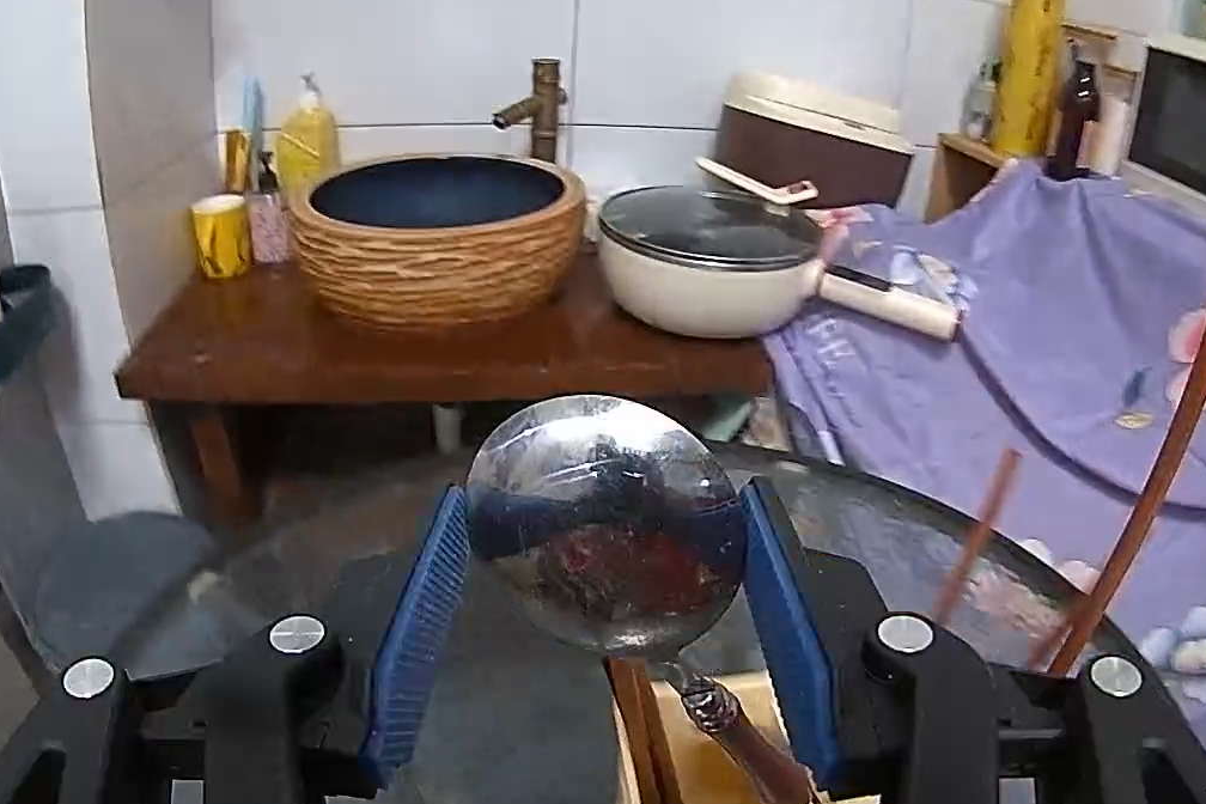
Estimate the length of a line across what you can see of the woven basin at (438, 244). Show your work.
Real size ≈ 34.4 cm
Edge pixels: (294, 246), (578, 246)
Size in the image = 578 - 294 = 284 px
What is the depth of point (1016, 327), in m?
0.844
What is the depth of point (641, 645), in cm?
11.2
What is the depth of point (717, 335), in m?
0.869
